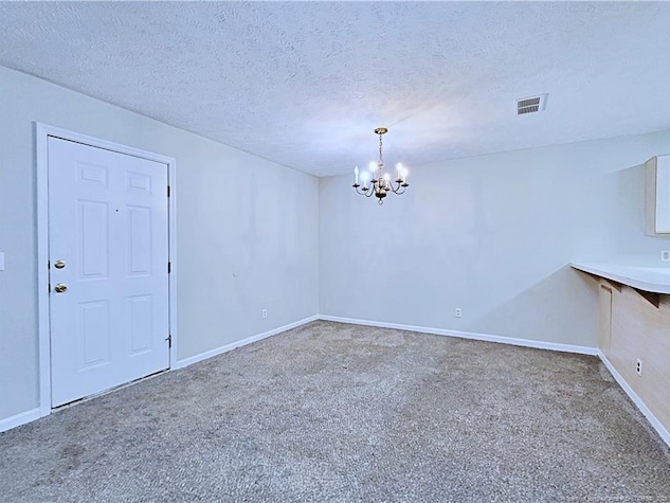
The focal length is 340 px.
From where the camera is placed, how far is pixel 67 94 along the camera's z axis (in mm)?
2640

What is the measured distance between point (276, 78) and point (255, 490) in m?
2.60

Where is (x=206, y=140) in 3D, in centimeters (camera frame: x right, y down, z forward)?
(-145, -126, 381)

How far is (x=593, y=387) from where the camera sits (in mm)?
3023

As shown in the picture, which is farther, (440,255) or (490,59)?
(440,255)

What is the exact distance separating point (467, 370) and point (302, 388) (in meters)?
1.71

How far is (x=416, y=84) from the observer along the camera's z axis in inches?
99.4

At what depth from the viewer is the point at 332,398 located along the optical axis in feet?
9.25

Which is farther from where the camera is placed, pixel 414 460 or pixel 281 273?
pixel 281 273

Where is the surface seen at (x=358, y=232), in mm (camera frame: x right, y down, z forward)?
(380, -310, 5484)

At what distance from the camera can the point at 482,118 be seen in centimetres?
319

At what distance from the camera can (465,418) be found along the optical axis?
8.13 feet

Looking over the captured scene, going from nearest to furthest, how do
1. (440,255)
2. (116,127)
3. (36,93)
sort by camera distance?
(36,93) < (116,127) < (440,255)

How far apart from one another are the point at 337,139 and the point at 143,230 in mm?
2204

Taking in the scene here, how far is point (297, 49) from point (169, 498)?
2.60m

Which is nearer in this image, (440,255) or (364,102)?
(364,102)

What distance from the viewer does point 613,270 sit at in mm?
2971

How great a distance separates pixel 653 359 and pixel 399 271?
10.0 ft

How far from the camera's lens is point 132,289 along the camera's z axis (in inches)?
124

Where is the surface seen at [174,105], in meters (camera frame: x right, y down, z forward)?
(-1.39, -1.26, 2.92)

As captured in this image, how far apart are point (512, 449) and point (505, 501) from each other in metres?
0.50

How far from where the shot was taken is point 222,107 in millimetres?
2957

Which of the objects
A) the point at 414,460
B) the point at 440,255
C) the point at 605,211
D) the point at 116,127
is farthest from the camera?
the point at 440,255
